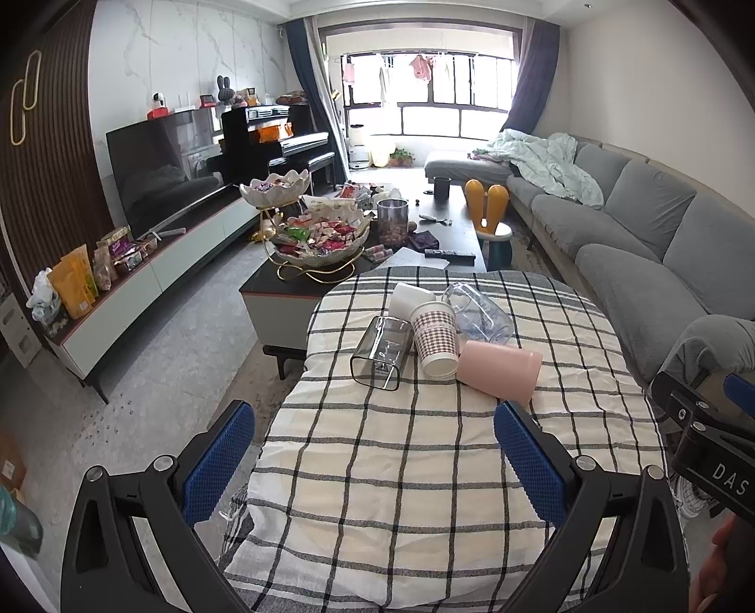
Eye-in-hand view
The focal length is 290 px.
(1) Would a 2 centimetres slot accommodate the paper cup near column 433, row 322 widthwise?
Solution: Nope
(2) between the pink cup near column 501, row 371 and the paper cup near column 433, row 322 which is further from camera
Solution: The paper cup
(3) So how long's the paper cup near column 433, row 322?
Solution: About 11.0 centimetres
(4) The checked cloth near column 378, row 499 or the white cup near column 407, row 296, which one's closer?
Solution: The checked cloth
